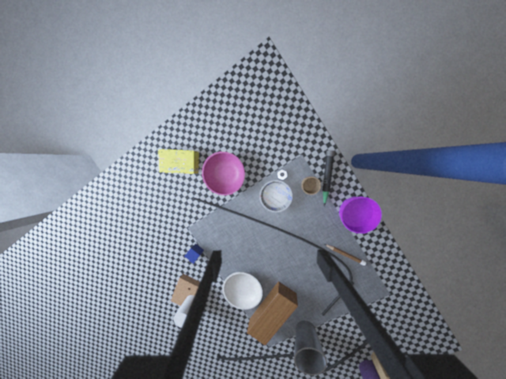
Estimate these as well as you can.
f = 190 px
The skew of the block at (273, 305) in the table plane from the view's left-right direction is 58 deg.
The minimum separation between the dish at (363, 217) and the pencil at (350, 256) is 0.06 meters.
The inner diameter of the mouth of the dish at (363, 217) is 0.08 meters.
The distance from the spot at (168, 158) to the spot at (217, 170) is 0.12 meters.
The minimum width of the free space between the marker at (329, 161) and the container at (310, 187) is 0.01 meters.
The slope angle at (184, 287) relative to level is 1 deg.
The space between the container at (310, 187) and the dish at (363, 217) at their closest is 0.06 meters.
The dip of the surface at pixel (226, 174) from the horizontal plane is 0 deg.
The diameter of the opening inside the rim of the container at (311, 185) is 0.04 meters.
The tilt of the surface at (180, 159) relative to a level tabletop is 0 deg.
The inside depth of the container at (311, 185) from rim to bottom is 0.03 meters.
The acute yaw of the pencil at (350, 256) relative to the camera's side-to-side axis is 24 deg.
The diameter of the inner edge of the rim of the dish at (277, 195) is 0.07 meters.
